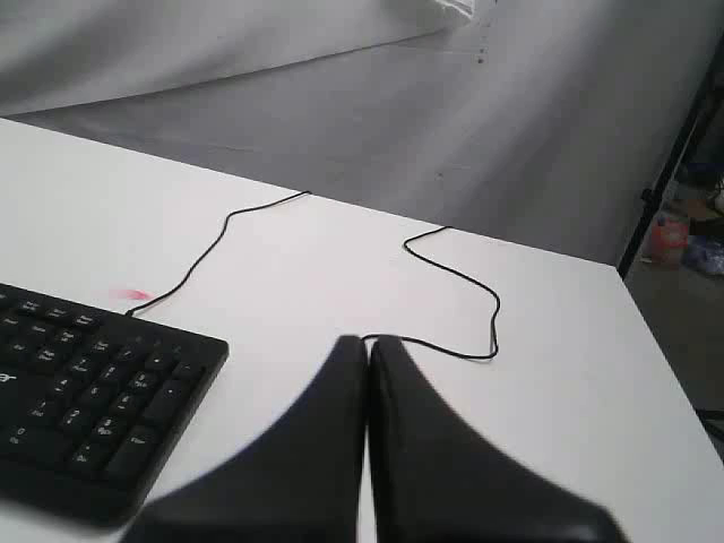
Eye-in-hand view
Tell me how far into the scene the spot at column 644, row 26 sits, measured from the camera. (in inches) 41.3 inches.
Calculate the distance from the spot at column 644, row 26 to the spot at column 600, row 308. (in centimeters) 71.8 centimeters.
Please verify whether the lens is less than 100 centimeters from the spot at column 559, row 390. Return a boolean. True
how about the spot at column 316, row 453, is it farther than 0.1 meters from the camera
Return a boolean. False
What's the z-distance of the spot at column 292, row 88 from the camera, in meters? 1.127 meters.
